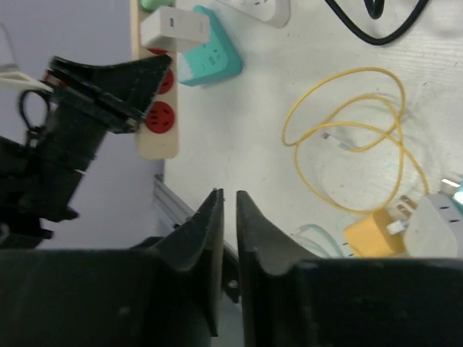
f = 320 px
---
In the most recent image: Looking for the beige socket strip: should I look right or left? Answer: left
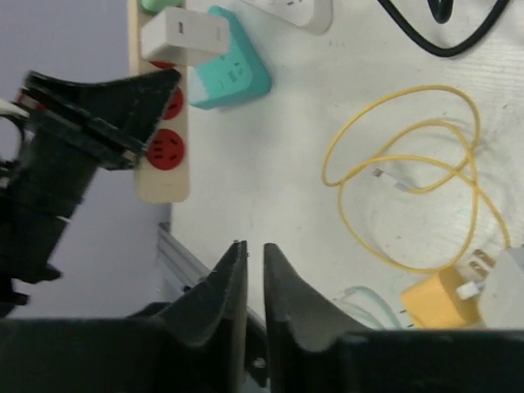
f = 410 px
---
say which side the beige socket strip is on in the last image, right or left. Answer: left
